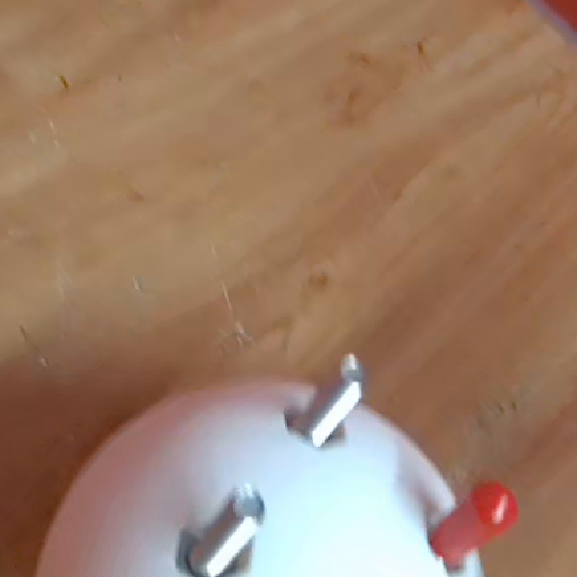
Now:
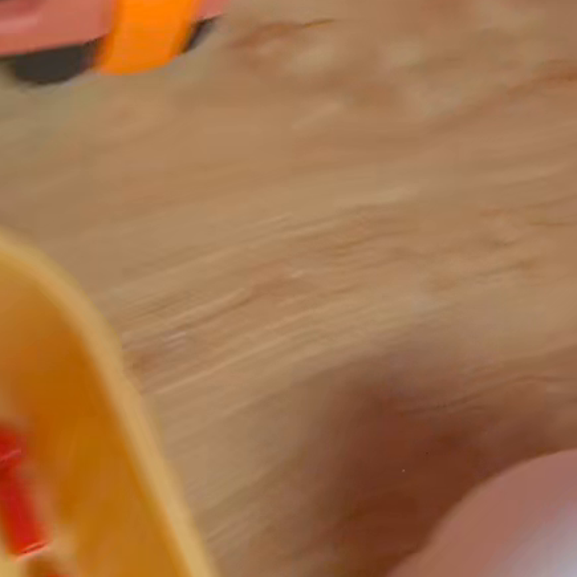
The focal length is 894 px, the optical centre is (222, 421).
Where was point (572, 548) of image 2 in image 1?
[130, 520]
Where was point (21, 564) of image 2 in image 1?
out of view
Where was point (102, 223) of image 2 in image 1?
out of view
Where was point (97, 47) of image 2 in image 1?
out of view
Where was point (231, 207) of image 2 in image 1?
out of view
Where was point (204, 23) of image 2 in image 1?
out of view
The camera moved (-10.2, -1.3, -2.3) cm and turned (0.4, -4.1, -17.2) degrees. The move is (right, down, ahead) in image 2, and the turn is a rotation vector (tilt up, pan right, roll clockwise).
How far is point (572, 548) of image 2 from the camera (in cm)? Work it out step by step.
In image 1: (130, 520)
Lens distortion: small, but non-square pixels can throw off triangulation
Depth: about 22.8 cm
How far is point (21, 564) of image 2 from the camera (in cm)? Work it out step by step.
In image 1: out of view, so can't triangulate
Depth: about 26.8 cm
